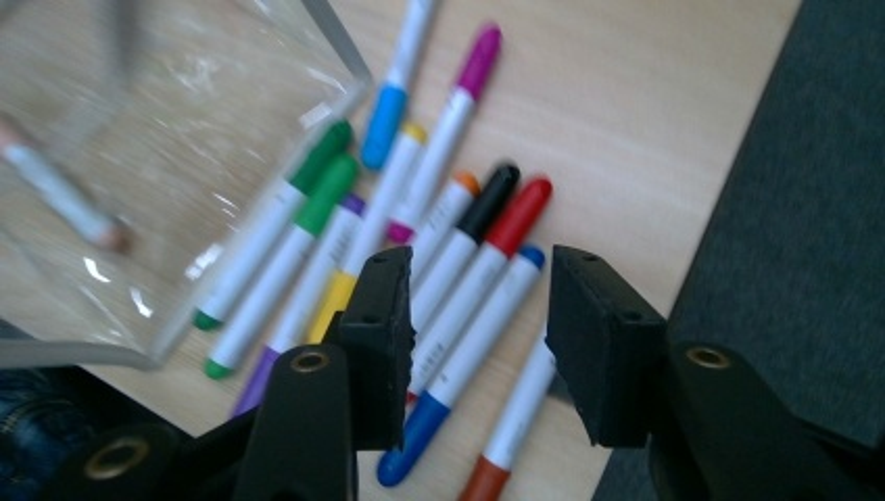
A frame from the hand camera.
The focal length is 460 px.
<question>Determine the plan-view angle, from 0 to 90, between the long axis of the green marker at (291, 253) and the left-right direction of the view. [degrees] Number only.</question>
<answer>59</answer>
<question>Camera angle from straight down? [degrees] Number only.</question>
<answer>12</answer>
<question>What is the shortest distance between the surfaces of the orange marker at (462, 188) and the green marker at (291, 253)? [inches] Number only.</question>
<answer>1.4</answer>
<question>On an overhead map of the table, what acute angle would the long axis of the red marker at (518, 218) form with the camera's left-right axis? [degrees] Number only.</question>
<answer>56</answer>
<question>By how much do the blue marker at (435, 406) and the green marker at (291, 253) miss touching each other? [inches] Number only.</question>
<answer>3.4</answer>
